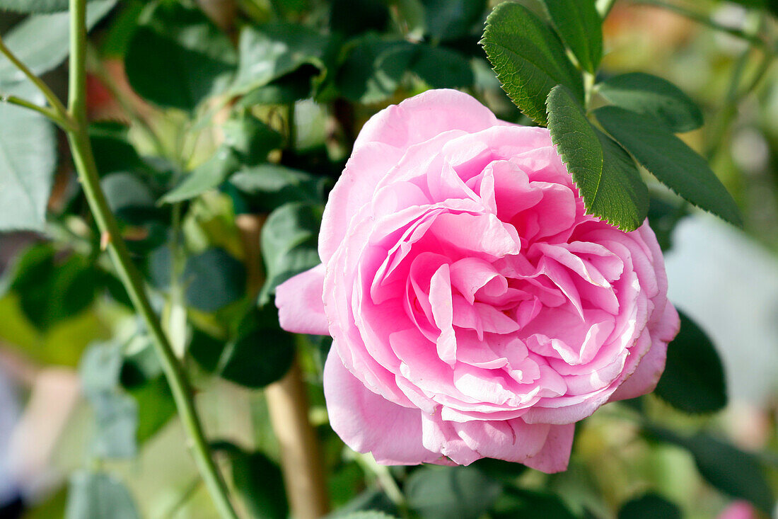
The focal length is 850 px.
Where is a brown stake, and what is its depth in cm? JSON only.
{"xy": [289, 406], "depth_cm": 30.4}
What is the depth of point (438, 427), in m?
0.177
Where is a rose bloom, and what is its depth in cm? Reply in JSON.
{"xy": [472, 292], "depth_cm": 18.6}
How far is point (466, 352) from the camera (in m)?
0.184
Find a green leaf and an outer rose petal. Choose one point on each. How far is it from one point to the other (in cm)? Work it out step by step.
Green leaf: pixel (669, 161), depth ≈ 19.4 cm
Outer rose petal: pixel (426, 118), depth ≈ 18.1 cm
Difference in the image plane ≈ 5.7 cm
Depth difference = 19.4 - 18.1 = 1.3 cm
Straight-line distance = sqrt(difference in the image plane^2 + depth difference^2) = sqrt(5.7^2 + 1.3^2) = 5.8 cm
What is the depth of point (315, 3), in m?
0.302
